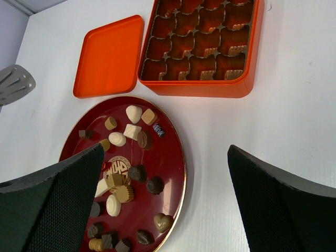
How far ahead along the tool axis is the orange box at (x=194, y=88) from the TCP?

~16.4 cm

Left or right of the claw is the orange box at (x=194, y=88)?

right

